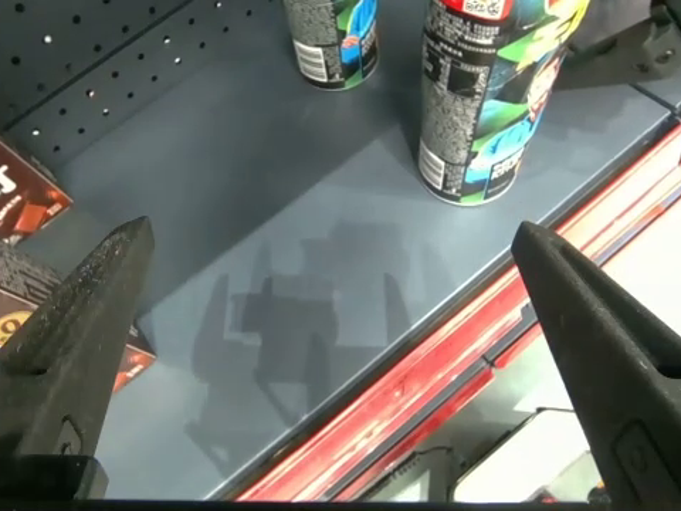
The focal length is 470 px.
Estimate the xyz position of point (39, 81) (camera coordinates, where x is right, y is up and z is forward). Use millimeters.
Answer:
(-216, 125, 315)

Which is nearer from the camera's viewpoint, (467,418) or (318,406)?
(318,406)

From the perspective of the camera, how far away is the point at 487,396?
3.499 ft

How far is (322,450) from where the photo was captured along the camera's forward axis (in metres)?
0.283

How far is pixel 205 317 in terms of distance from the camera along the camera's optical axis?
0.307 meters

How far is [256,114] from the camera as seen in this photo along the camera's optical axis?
369 millimetres

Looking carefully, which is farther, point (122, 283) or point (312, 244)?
point (312, 244)

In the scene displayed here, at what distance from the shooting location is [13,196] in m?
0.312

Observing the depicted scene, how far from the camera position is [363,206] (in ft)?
1.083

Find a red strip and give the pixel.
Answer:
(518, 298)

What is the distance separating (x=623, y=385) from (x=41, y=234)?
384 millimetres

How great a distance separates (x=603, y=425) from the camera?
0.306ft

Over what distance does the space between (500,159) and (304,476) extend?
22.4 cm

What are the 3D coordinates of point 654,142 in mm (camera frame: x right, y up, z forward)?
(213, 77, 336)

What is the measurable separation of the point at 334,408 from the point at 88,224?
0.232 m

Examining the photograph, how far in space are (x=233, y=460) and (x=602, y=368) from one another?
23.2cm

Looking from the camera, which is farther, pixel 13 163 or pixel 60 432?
pixel 13 163

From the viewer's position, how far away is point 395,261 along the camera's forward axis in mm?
312
